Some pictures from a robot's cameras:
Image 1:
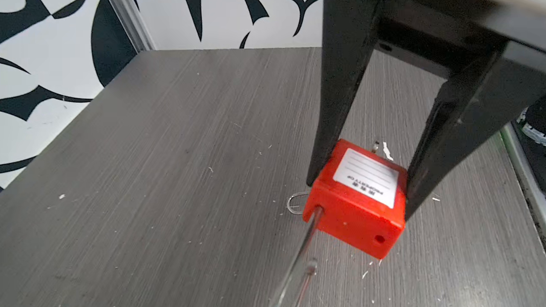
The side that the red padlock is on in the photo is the right.
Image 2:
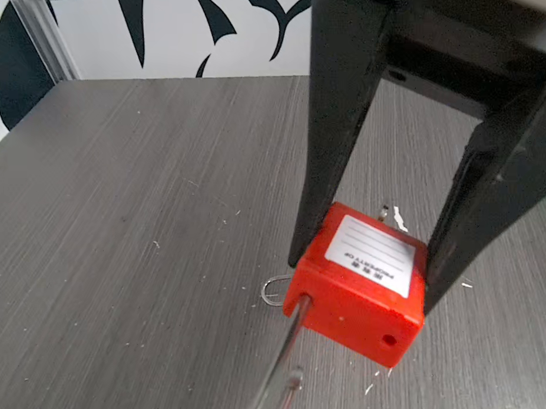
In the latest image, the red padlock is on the right.
